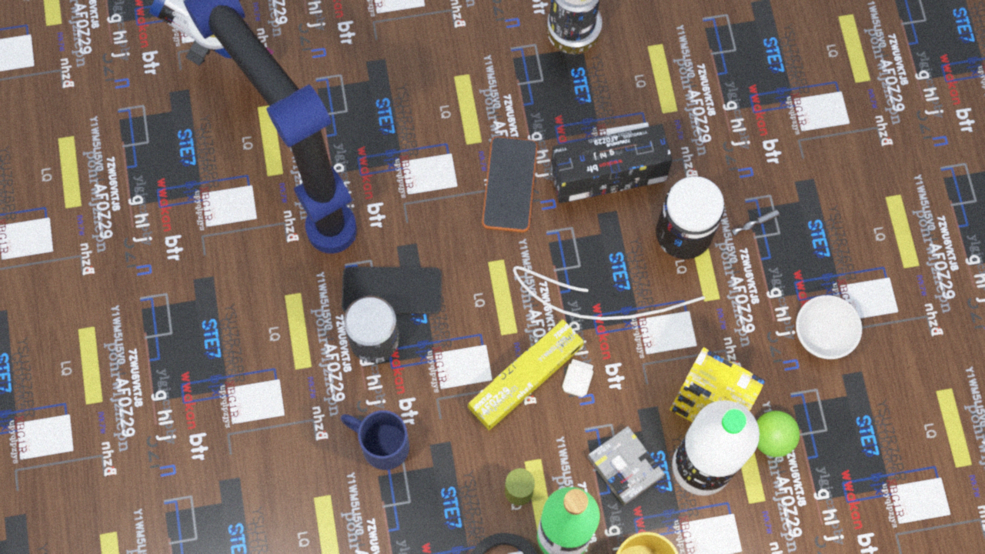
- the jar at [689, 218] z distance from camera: 2.36m
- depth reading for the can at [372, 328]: 2.34m
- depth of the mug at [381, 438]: 2.40m
